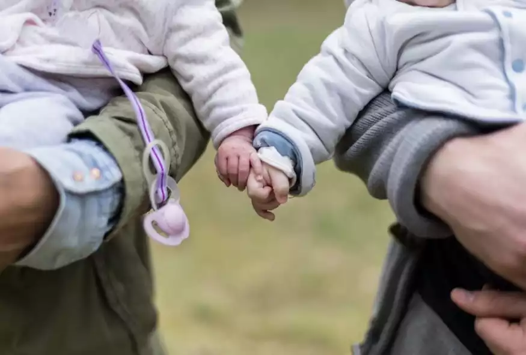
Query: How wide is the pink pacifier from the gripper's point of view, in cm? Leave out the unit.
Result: 3.8
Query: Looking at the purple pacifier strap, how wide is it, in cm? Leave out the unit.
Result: 1.0
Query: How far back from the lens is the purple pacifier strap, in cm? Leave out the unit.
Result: 100.0
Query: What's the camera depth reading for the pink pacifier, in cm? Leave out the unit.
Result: 100.5
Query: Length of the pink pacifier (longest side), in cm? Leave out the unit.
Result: 10.6
